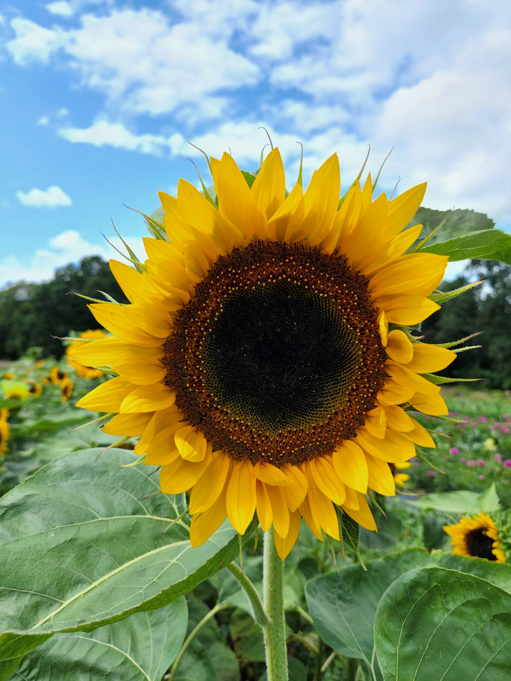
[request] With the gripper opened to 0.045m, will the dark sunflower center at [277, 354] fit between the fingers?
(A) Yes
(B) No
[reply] B
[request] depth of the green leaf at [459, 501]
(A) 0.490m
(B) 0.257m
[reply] A
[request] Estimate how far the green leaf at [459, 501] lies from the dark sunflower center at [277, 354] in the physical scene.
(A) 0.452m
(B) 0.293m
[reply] B
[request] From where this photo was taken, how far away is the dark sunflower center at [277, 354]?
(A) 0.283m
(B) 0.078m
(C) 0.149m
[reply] A
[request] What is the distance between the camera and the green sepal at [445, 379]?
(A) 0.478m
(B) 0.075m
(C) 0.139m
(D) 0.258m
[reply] D
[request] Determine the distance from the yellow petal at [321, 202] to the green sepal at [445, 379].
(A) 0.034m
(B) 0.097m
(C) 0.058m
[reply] B
